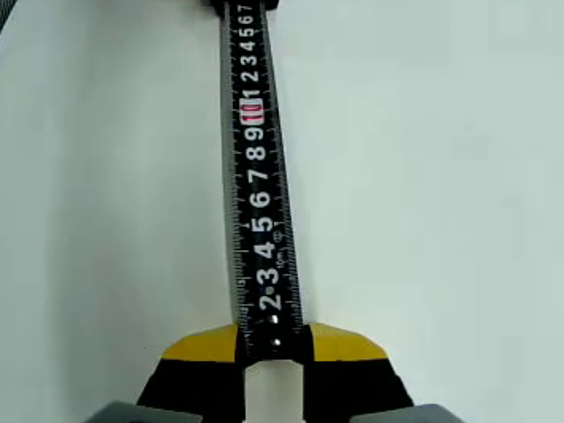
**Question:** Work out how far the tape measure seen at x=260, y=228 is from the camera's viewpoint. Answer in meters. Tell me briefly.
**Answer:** 0.126 m, roughly.

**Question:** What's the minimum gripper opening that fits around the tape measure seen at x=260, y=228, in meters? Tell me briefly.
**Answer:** Just about 0.023 m.

